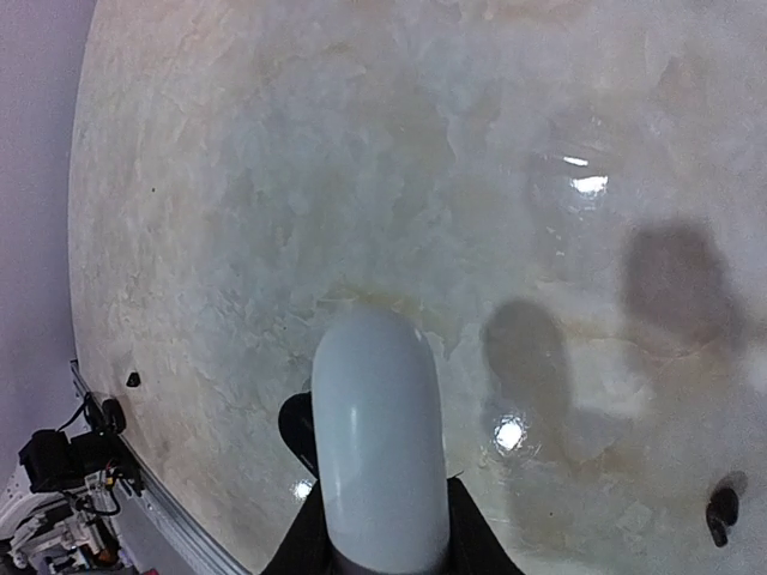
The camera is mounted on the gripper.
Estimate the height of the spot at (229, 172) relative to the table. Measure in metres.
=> Relative to the table, the height of the spot at (229, 172) is 0.000 m.
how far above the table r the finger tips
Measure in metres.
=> To bring its tips level with the table, the hand must descend 0.088 m.
